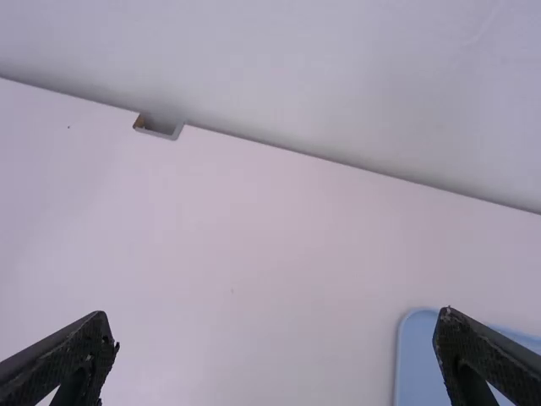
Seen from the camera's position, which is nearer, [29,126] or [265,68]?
[265,68]

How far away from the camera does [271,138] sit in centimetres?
48.2

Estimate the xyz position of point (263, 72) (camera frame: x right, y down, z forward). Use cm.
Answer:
(-1.0, -16.0, 39.3)

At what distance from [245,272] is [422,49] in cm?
29.6

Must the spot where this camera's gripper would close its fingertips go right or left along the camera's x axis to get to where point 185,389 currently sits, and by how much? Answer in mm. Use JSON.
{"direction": "left", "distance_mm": 83}

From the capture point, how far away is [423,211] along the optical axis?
17.24 inches

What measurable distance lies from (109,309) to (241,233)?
16.1 centimetres

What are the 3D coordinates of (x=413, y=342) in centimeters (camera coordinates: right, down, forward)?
(15.2, 14.5, 35.2)

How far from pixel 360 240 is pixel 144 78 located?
35.4cm

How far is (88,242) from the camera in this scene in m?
0.37

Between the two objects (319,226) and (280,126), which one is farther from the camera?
(280,126)

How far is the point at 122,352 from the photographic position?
32.3 centimetres

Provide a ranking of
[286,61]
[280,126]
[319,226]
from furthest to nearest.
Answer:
[280,126] → [319,226] → [286,61]

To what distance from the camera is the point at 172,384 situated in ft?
1.03

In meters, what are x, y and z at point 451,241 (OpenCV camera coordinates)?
(0.230, 0.044, 0.420)

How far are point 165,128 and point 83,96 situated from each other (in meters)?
0.13

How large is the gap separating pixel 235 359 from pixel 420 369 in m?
0.19

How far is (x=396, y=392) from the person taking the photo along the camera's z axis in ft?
1.06

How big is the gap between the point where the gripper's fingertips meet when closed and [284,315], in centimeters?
27.4

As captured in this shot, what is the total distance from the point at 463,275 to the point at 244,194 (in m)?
0.29

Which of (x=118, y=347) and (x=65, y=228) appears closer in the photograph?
(x=118, y=347)

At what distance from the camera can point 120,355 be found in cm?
32.1

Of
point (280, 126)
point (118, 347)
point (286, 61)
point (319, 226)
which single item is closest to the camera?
point (118, 347)

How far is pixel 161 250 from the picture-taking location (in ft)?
1.23

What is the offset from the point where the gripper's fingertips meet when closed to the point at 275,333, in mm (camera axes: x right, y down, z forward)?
(3, 98, 251)

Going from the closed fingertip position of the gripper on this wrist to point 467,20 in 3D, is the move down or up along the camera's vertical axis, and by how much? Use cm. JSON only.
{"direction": "up", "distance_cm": 20.3}

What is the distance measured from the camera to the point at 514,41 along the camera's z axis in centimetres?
30.2
